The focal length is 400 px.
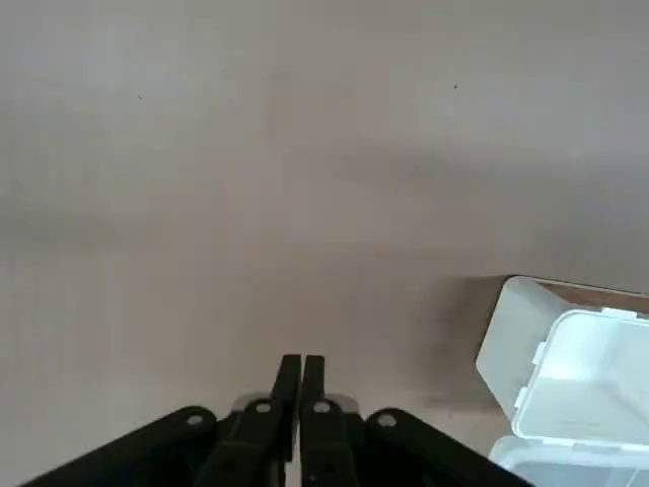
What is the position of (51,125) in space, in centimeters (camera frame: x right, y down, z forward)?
(-25.4, -11.4, 36.0)

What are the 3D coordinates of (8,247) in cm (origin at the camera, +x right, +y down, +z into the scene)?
(-31.9, -0.2, 39.2)

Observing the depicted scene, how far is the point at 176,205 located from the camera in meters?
0.40

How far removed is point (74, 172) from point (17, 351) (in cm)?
21.7

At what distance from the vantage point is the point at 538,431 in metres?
0.41

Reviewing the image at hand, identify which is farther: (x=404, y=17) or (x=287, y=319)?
(x=287, y=319)

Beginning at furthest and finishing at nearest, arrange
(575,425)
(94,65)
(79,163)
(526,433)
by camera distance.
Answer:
(575,425)
(526,433)
(79,163)
(94,65)

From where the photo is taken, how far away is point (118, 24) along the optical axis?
340mm

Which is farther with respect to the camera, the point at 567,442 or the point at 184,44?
the point at 567,442

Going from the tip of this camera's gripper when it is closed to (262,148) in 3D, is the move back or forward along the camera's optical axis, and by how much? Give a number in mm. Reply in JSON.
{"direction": "forward", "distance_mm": 229}

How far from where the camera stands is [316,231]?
41.8 cm

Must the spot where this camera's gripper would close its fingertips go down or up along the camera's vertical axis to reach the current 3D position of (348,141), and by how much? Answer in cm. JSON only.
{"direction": "up", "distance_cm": 15.8}

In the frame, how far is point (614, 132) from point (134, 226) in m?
0.51

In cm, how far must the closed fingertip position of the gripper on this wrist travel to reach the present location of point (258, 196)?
27.2

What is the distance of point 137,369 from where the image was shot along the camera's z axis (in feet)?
1.48

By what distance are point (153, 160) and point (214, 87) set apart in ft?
0.30

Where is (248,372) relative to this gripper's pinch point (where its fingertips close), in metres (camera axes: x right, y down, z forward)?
(-0.083, 0.096, 0.310)

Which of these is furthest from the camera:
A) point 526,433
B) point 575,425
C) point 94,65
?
point 575,425

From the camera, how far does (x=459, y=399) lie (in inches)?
20.04

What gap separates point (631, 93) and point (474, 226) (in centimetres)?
20.5

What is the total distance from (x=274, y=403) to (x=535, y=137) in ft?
1.34

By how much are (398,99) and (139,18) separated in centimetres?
24.3

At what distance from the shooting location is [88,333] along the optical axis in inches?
16.93

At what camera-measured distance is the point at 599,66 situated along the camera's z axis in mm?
390

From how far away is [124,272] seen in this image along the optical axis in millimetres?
411

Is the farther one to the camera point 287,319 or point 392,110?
point 287,319

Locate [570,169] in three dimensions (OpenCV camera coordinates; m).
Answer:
(0.265, -0.086, 0.423)
